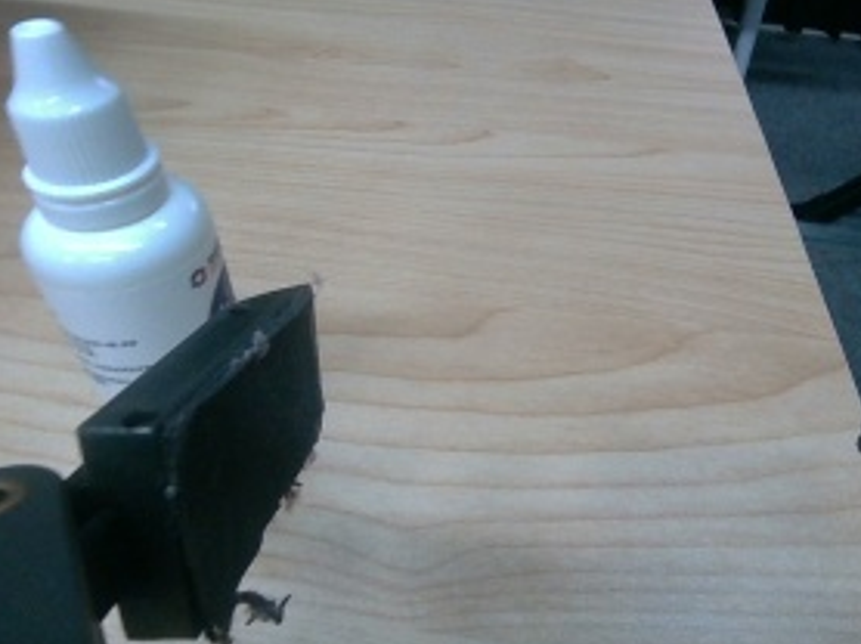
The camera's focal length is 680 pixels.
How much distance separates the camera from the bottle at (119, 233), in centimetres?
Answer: 11 cm.
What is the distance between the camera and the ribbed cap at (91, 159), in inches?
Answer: 4 in.
